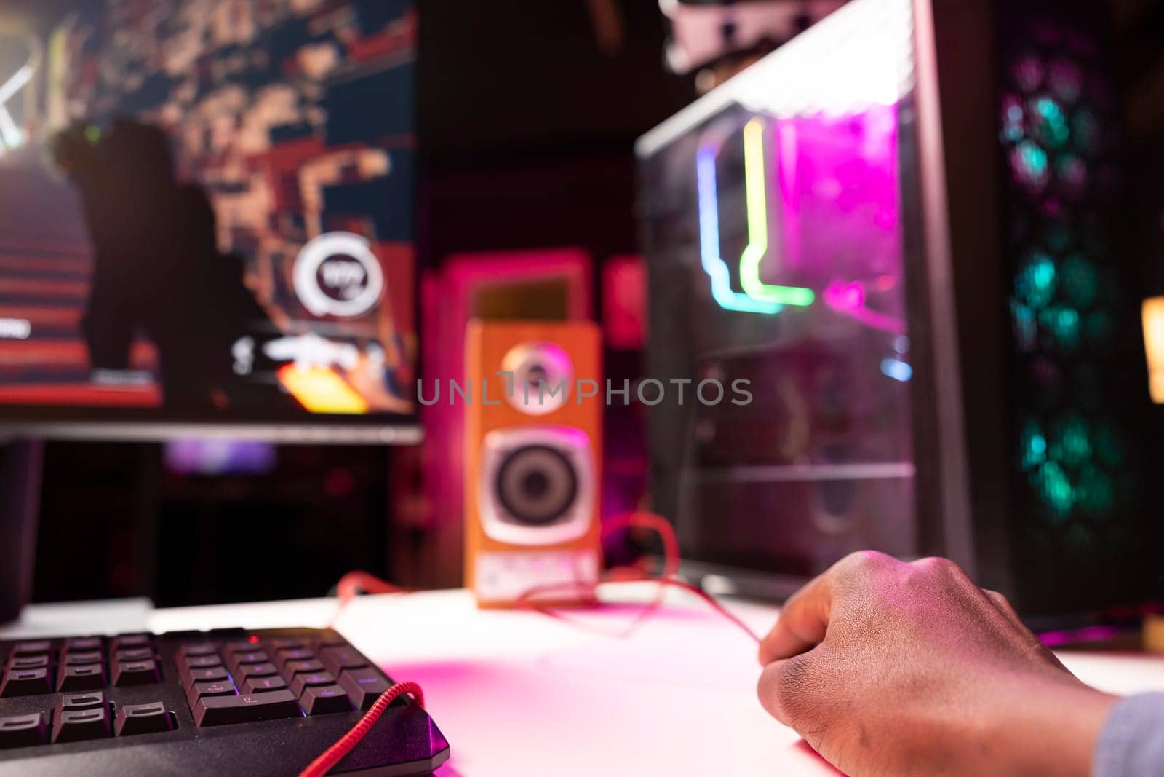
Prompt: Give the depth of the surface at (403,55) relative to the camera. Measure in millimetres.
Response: around 702 mm

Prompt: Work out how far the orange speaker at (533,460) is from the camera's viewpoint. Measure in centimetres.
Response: around 70.8 cm

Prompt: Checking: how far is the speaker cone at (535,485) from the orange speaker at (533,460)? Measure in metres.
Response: around 0.016 m

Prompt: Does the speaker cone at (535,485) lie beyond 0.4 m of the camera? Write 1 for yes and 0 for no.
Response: 1

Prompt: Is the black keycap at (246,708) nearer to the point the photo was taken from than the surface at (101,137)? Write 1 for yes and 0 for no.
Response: 1

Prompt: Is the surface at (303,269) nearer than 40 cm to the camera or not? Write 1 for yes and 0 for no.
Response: 0

